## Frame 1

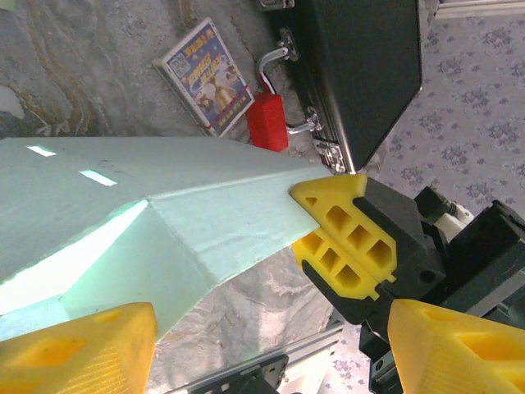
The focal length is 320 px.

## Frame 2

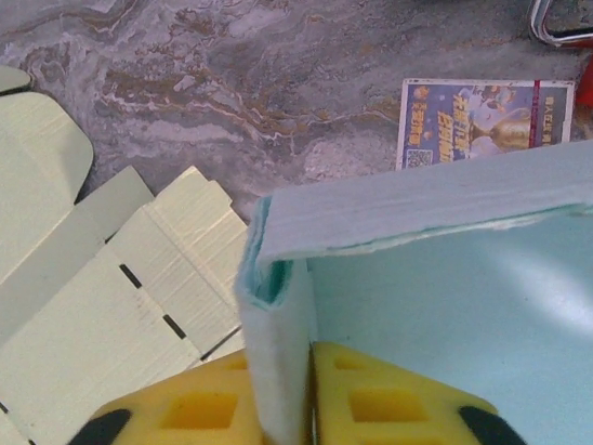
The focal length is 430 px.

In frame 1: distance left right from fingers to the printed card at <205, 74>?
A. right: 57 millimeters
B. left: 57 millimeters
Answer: B
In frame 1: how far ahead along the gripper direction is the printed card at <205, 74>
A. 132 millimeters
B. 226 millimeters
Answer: B
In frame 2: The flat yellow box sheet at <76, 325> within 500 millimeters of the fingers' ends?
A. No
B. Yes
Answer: B
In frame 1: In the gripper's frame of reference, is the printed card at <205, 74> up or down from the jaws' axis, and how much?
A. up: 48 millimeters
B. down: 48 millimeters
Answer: A
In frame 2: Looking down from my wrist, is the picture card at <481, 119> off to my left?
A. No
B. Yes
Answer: A
